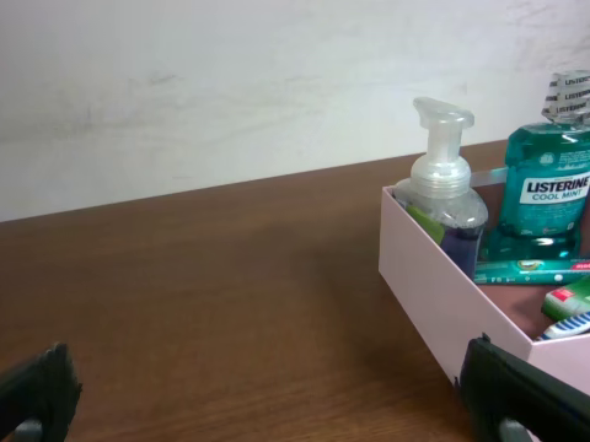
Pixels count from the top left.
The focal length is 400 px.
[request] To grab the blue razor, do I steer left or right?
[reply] right
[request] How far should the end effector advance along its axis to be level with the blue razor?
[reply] approximately 5.7in
